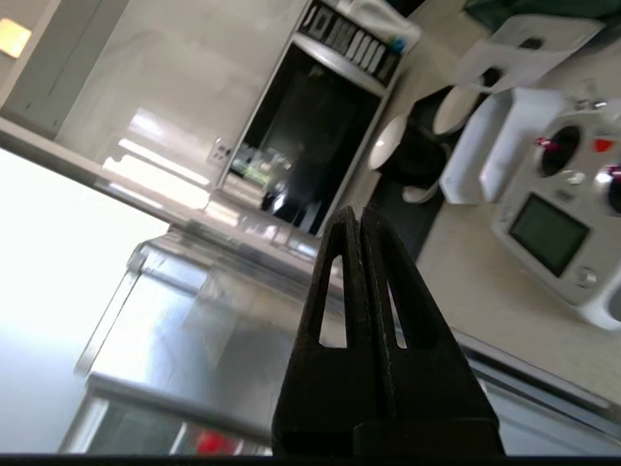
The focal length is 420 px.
- Is the point at [515, 139] farther from the camera than the white remote controller at [613, 208]? Yes or no?
- Yes.
- The point at [546, 99] vs the point at [6, 314]: is the first one nearer the camera? Yes or no?
- Yes.
- What is the depth value of the point at [174, 216]? Answer in a sentence.
- The distance between the lens and the point at [174, 216] is 736 millimeters.
- What's the depth of the point at [443, 110] in this frame? Answer in a sentence.
- The distance between the lens and the point at [443, 110] is 696 millimeters.
- Depth to the point at [540, 107], please. Answer in a sentence.
- The distance from the camera to the point at [540, 107] comes out to 458 millimeters.
